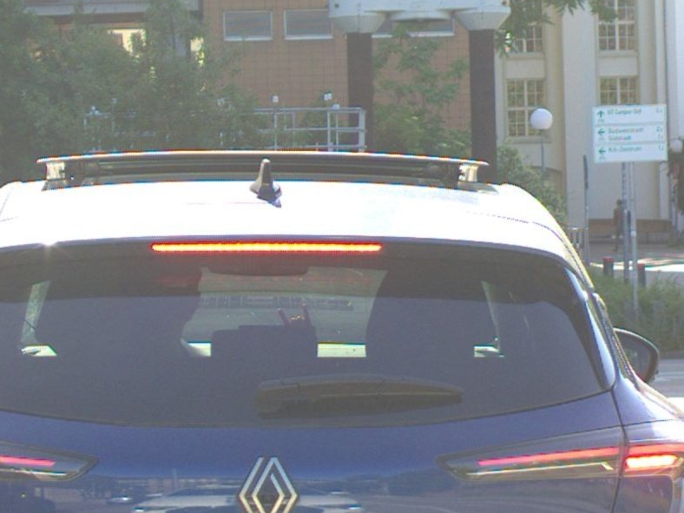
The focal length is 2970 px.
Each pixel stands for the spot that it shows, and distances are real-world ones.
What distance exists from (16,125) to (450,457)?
49.5 m

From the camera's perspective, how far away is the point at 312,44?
261 ft

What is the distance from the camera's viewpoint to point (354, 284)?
205 inches

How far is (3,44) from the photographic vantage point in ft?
212

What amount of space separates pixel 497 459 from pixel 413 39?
205 feet

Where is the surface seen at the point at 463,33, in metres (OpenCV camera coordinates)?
(2.76, -4.99, 67.04)

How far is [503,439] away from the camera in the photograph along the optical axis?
501cm

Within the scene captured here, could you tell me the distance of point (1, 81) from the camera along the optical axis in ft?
202

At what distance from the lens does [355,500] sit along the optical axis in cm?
483

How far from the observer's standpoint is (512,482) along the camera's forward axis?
4895 millimetres

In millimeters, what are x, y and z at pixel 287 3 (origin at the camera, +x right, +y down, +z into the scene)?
(-1460, -6723, 79480)

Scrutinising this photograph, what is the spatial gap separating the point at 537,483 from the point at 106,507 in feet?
2.35

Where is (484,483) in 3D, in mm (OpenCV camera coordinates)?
(237, 372, 4929)

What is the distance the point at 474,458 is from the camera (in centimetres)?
493

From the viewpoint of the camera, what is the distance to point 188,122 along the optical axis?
134 ft
